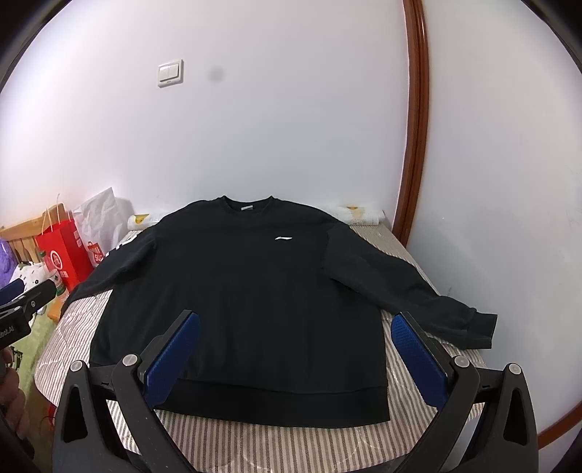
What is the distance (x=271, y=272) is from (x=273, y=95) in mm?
511

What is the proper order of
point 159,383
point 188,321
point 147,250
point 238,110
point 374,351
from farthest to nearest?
point 238,110, point 147,250, point 374,351, point 188,321, point 159,383

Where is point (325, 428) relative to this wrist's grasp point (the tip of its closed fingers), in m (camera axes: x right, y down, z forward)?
(0.037, 0.190, 0.087)

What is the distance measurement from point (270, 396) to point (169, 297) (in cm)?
27.7

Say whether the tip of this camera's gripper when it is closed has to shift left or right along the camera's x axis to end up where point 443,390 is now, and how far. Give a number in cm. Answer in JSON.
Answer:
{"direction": "right", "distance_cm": 5.2}

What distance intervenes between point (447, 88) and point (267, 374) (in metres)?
0.848

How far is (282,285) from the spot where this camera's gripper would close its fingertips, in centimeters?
32.8

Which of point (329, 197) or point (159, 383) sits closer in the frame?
point (159, 383)

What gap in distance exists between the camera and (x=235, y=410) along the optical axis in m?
0.231

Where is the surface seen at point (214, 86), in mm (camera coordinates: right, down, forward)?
(-240, -484, 520)

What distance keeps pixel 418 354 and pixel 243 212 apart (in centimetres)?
65.0

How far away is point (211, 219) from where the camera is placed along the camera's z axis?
0.636 m

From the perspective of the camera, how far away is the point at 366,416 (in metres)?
0.223

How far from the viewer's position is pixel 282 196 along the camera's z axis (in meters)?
0.726

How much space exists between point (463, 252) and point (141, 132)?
3.449ft

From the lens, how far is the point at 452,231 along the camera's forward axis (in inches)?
21.53

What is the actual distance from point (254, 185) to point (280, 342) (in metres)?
0.517

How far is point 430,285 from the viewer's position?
478 mm

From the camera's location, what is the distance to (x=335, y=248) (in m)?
0.526

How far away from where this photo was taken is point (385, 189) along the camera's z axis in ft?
2.461

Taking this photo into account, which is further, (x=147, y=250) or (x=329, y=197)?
(x=329, y=197)

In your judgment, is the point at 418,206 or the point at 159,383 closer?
the point at 159,383

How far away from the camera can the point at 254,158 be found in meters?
0.655

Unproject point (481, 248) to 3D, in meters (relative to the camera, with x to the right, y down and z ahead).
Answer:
(0.476, 0.000, 0.432)

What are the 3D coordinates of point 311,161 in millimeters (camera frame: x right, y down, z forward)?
(52, -277, 680)

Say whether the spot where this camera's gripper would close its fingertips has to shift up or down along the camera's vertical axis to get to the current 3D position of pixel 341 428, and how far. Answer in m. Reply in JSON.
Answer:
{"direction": "down", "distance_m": 0.191}

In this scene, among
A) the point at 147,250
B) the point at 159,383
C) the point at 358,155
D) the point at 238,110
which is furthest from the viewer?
the point at 358,155
